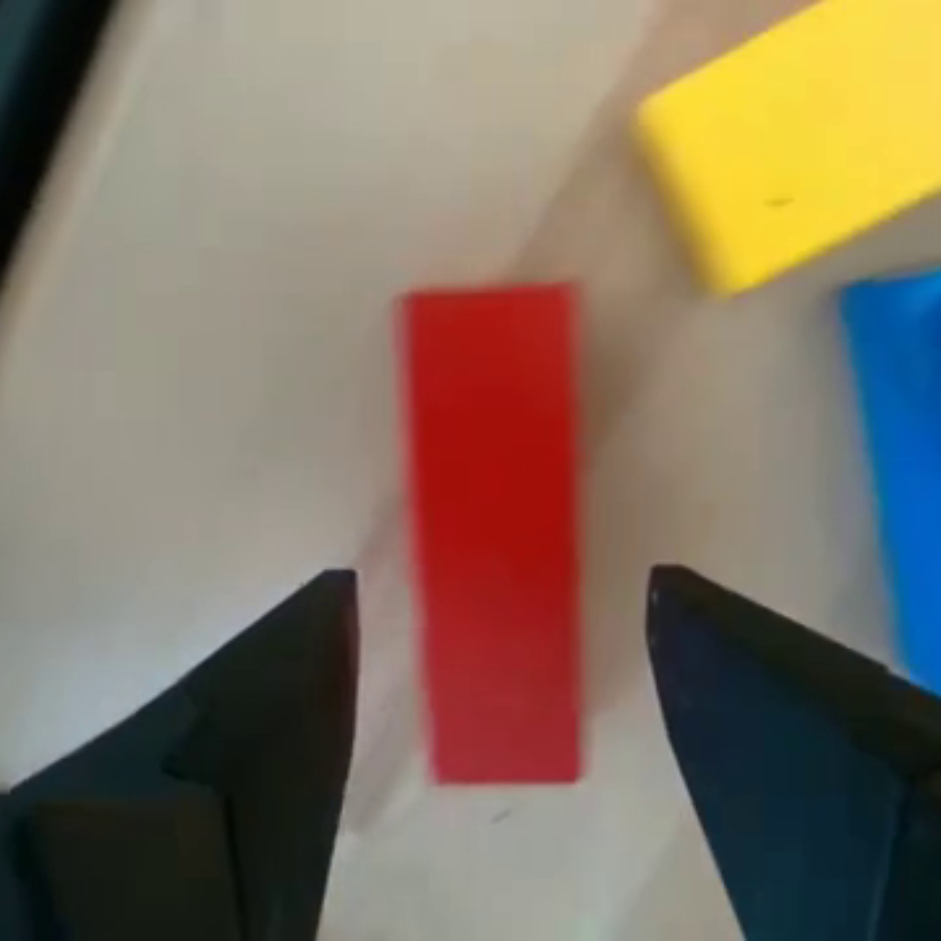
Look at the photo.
If the red block at (492, 524) were moved to the other side of the yellow block at (926, 118), which way would it travel in the picture, right or left? Format: JSON
Answer:
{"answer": "right"}
In a horizontally mirrored copy of this shot, the yellow block at (926, 118) sits on which side of the red block at (492, 524), left or right? Format: JSON
Answer:
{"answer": "left"}
In standard image coordinates, where y grows downward, which of the red block at (492, 524) or the yellow block at (926, 118) has the smaller y value? Format: JSON
Answer:
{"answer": "the yellow block"}
